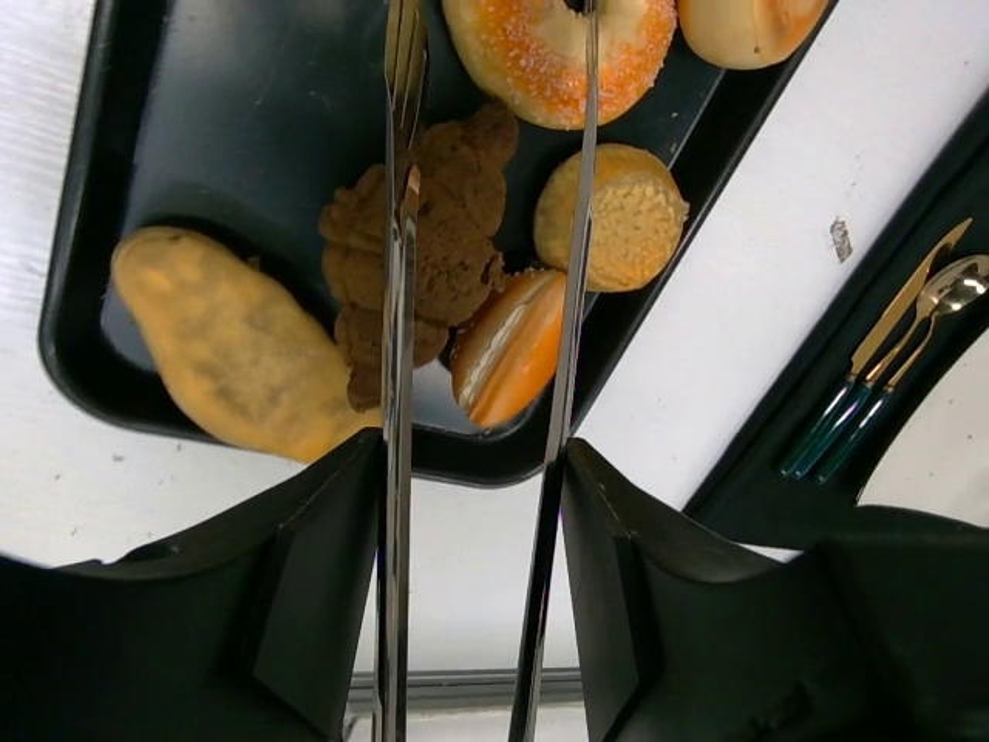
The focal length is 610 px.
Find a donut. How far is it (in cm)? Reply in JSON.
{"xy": [541, 62], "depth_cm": 20.9}
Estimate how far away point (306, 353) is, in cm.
24.1
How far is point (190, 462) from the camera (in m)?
0.290
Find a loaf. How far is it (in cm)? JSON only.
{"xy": [232, 356], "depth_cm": 22.7}
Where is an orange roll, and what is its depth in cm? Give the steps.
Location: (510, 348)
Edge pixels: (496, 426), (515, 275)
Apparent size = sqrt((515 - 496)^2 + (426 - 275)^2) = 152 px
Physical size: about 6.7 cm
Depth = focal length * physical size / apparent size = 610 * 6.7 / 152 = 26.9 cm
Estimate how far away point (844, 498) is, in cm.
47.4
